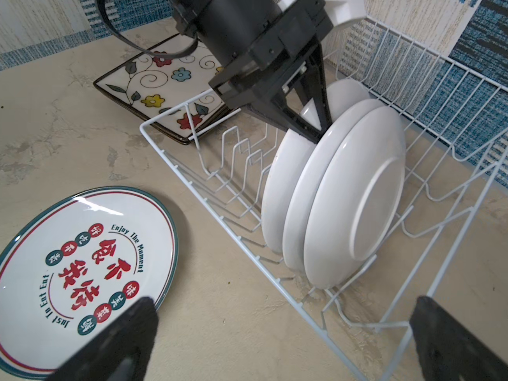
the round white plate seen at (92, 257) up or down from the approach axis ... down
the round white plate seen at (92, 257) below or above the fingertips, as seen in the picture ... above
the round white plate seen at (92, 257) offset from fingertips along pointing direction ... 184 millimeters
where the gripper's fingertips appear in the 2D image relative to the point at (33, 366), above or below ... above
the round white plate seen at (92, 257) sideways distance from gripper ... 244 millimeters left
